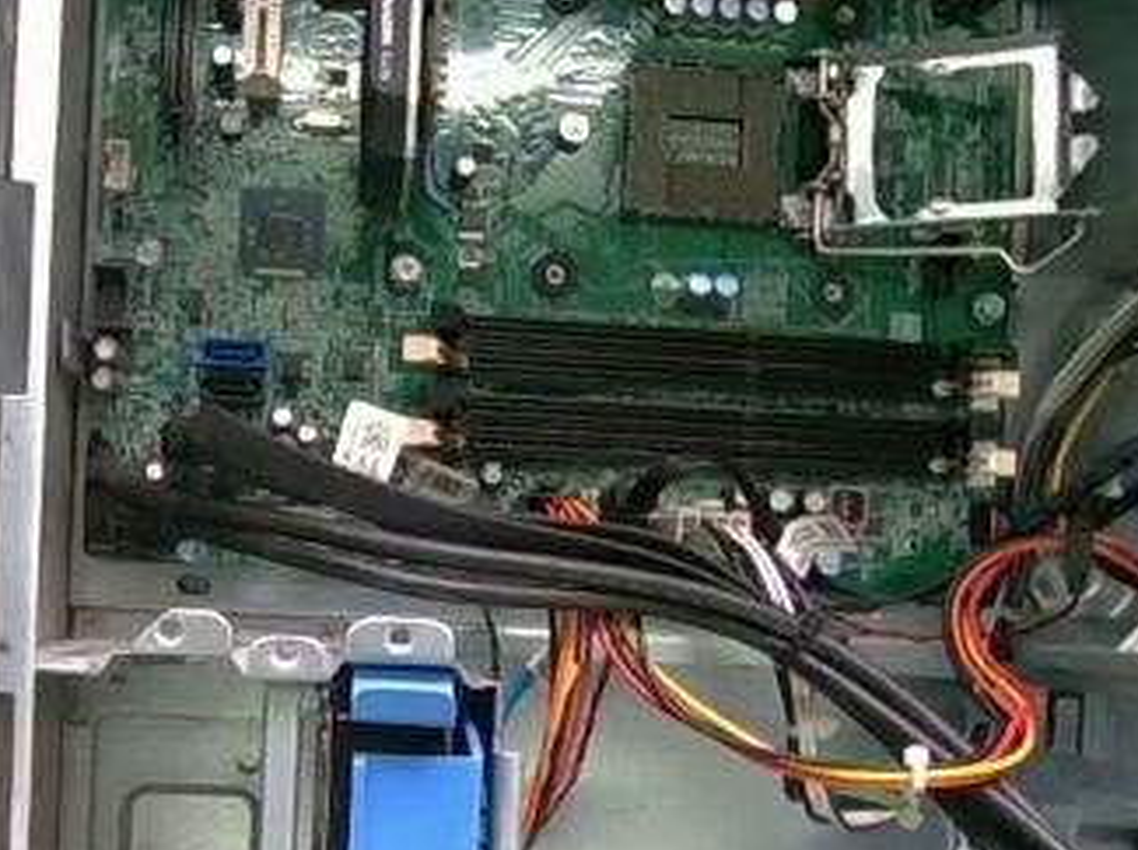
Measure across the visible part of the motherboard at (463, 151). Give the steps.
Actual span ≈ 24.3 cm
Endpoints: (94, 130), (1014, 183)
Span in pixels = √((1014 - 94)² + (183 - 130)²) = 922 px
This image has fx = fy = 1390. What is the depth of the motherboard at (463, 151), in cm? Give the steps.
Distance from the camera = focal length × actual span / span in pixels = 1390 × 24.3 / 922 = 36.6 cm
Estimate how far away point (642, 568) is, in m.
0.305
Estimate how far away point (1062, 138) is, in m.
0.347
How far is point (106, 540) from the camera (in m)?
0.349
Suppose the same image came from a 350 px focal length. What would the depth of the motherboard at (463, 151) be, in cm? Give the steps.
Distance from the camera = focal length × actual span / span in pixels = 350 × 24.3 / 922 = 9.2 cm
